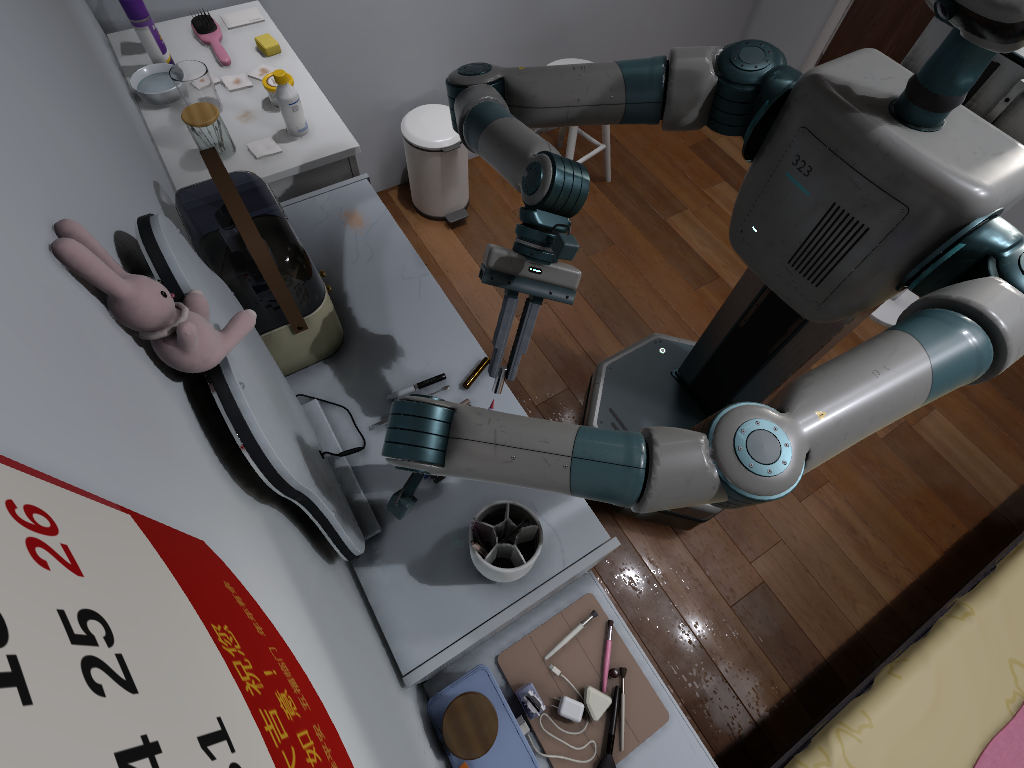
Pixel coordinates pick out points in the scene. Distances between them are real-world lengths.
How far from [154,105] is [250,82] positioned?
22.5 centimetres

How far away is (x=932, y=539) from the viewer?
5.393ft

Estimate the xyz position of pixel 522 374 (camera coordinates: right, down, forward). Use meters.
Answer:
(0.038, -0.034, 1.845)

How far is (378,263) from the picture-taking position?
1092 millimetres

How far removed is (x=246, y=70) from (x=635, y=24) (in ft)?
5.762

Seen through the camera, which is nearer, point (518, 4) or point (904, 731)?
point (904, 731)

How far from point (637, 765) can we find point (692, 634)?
68.2 centimetres

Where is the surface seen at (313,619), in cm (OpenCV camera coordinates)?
(-18.5, 21.9, 47.7)

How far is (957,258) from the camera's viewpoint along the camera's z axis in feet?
2.081

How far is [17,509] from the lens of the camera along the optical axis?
6.25 inches

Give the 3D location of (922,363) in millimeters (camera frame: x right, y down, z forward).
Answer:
(441, -22, 550)

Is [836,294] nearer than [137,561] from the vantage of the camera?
No

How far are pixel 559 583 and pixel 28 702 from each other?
2.480 ft

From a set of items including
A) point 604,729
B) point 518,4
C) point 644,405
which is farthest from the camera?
point 518,4

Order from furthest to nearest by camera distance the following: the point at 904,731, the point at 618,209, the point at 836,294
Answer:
the point at 618,209
the point at 904,731
the point at 836,294

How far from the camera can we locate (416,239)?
212.0 cm

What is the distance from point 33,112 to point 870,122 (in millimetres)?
882

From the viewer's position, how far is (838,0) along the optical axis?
2269 millimetres

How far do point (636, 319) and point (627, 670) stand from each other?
4.397 feet

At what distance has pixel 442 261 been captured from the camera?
2072 millimetres

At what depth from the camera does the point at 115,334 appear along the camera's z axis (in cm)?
35.5

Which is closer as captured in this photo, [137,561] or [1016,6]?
[137,561]

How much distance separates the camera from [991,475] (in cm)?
176.1
